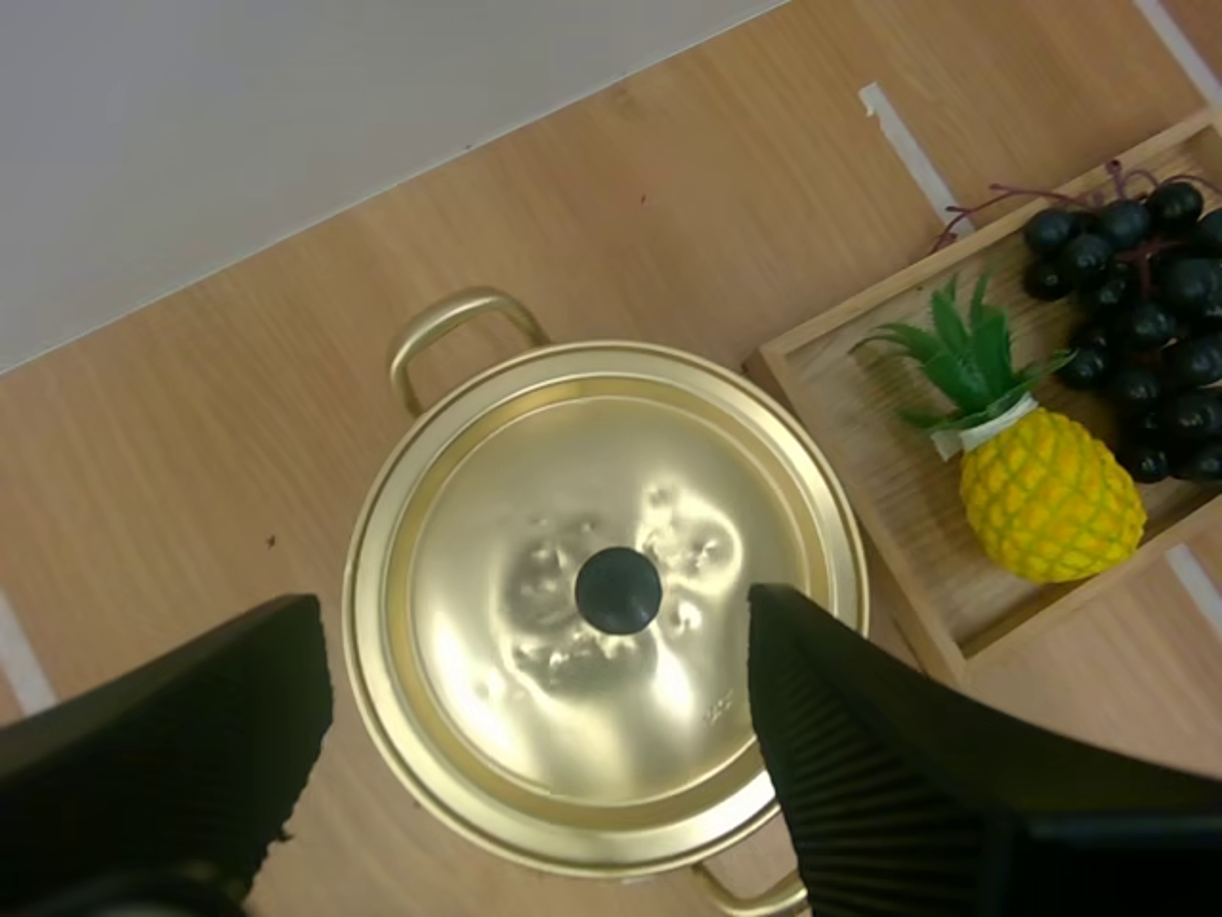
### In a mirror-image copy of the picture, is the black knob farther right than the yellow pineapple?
Yes.

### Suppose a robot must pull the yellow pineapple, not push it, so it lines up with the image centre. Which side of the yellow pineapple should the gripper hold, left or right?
Left.

